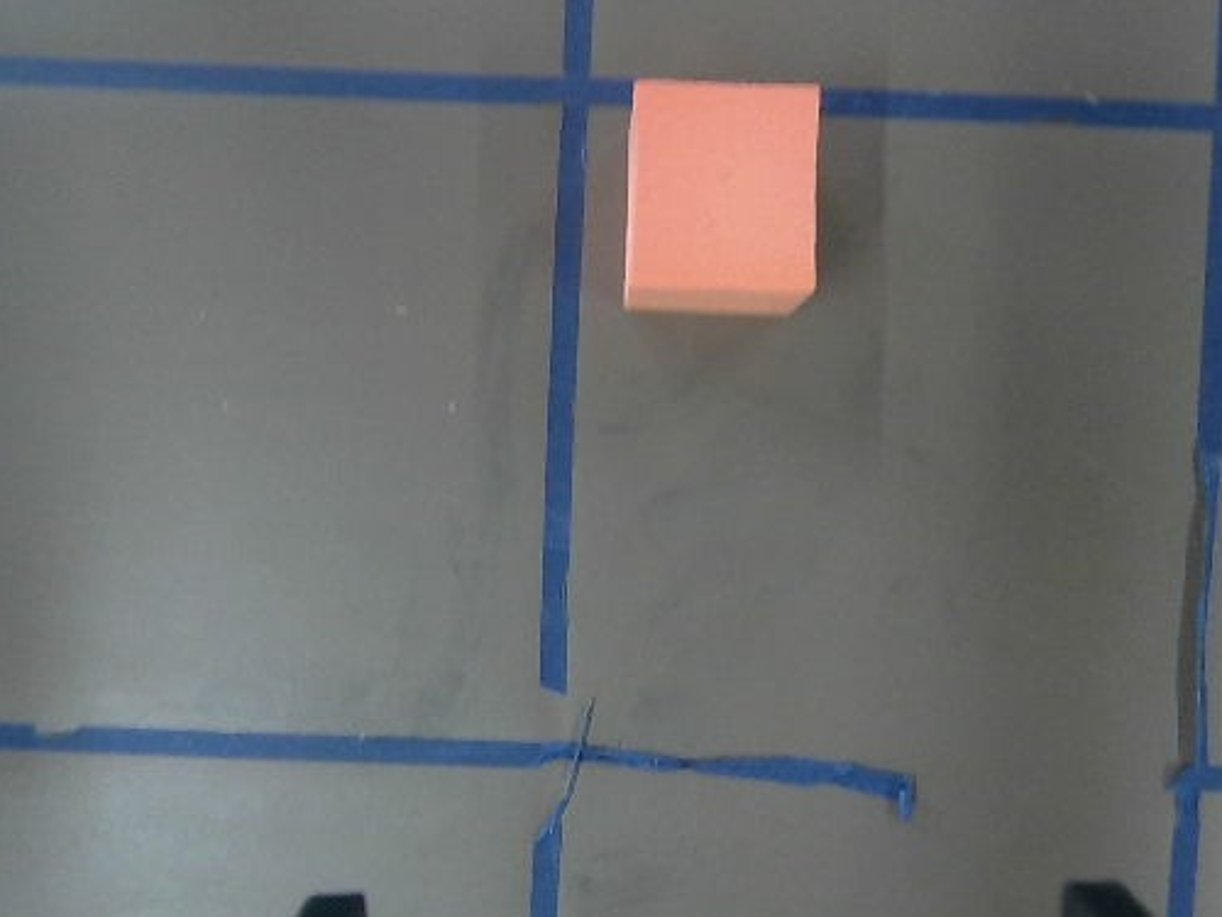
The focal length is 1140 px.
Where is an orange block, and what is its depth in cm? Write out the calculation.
Location: (724, 152)
Opposite edges: (629, 195), (815, 201)
Size in pixels = sqrt((815 - 629)^2 + (201 - 195)^2) = 186 px
True size ≈ 5.7 cm
Distance = focal length * true size / size in pixels = 1140 * 5.7 / 186 = 34.9 cm
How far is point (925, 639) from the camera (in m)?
0.412
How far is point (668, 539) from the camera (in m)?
0.410
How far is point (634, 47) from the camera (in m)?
0.401
